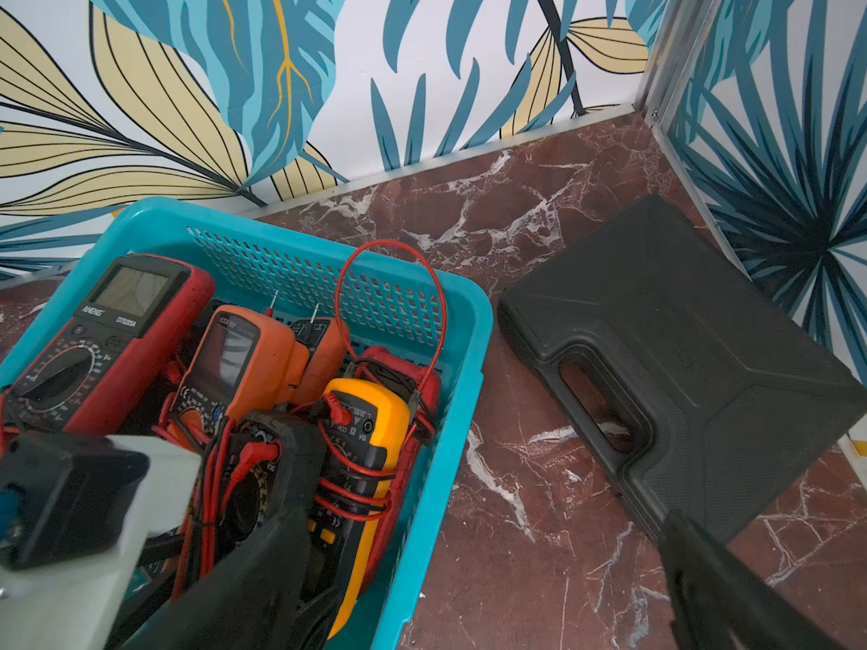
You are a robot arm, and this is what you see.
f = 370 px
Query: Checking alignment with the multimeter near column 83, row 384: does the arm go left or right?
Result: left
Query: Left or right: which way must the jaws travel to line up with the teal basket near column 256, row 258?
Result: left
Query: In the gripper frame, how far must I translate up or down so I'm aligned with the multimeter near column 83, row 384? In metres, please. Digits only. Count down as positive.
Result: 0.065
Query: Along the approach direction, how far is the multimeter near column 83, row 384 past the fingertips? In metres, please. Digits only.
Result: 0.146
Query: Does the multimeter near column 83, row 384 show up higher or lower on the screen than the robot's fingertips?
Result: higher
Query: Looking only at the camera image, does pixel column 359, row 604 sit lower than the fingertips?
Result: yes
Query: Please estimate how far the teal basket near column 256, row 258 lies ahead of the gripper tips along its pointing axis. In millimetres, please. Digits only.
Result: 267
